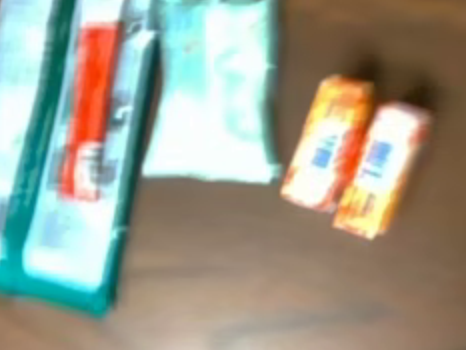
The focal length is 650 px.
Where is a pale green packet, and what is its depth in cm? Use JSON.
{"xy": [217, 23], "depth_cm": 42.7}
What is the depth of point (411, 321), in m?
0.397
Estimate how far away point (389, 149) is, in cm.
36.1
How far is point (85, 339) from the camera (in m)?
0.448
